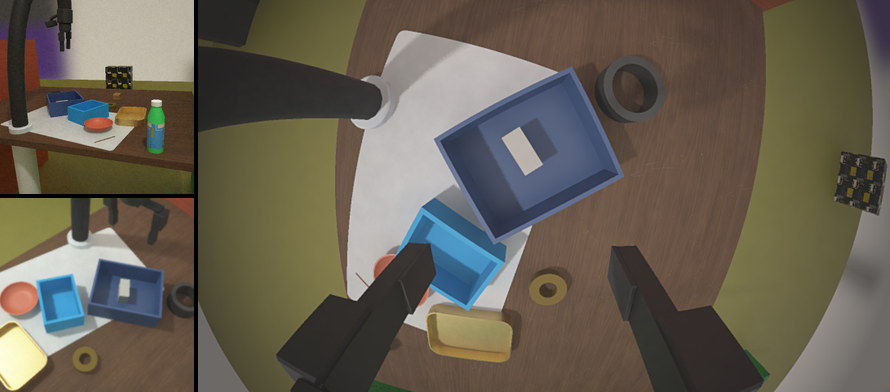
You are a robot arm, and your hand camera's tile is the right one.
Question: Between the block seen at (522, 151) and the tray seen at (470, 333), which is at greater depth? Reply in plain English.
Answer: Of the block seen at (522, 151) and the tray seen at (470, 333), the one farther from the camera is the tray.

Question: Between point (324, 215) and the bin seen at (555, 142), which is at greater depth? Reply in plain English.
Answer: Of point (324, 215) and the bin seen at (555, 142), the one farther from the camera is point (324, 215).

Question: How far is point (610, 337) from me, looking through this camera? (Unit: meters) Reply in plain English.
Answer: Point (610, 337) appears at a camera distance of 0.497 meters.

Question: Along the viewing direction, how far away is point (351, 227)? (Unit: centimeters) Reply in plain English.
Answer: In camera coordinates, point (351, 227) has a depth of 39.5 centimeters.

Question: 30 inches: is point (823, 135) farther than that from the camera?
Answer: Yes.

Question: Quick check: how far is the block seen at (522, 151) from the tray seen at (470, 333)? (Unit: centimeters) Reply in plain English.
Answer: The block seen at (522, 151) and the tray seen at (470, 333) sit about 37.2 centimeters from each other.

